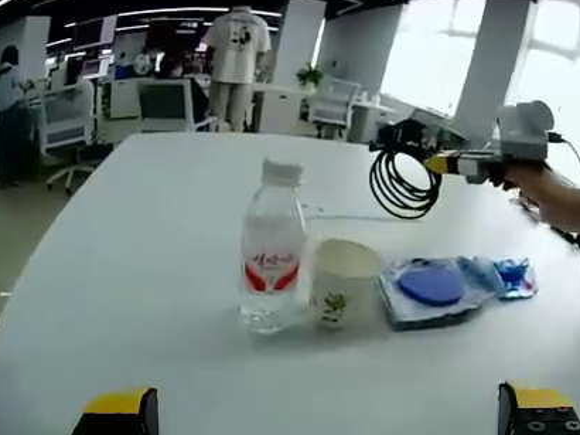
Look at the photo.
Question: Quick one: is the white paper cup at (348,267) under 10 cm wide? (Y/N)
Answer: Y

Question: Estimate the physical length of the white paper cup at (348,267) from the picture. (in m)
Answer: 0.095

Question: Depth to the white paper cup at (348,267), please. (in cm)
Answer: 30.6

